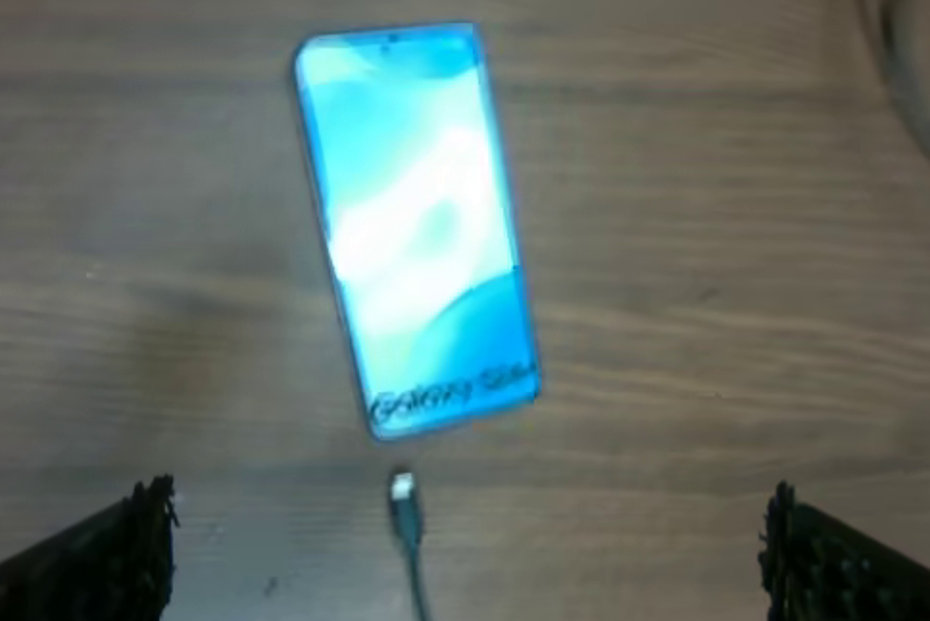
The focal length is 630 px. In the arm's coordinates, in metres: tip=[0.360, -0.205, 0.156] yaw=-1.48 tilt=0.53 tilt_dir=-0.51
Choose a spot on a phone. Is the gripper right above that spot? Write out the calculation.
Phone: pixel (392, 83)
Spot straight below the gripper: (342, 383)
Gap right in the picture ≈ 0.018 m
Gap up in the picture ≈ 0.119 m
Picture right, in the arm's axes = (cos(yaw), sin(yaw)) = (cos(-1.48), sin(-1.48)) = (0.091, -0.996)
Picture up, in the arm's axes = (-sin(yaw), cos(yaw)) = (0.996, 0.091)
Move = gap right × picture right + gap up × picture up = 0.018 × (0.091, -0.996) + 0.119 × (0.996, 0.091) = (0.120, -0.007) m
Target = tip + move = (0.360, -0.205) + (0.120, -0.007) = (0.480, -0.212) m
Length of the move = √(0.120² + (-0.007)²) = 0.120 m
Lined up (within 0.02 m)? 0.120 ≥ 0.02, so no
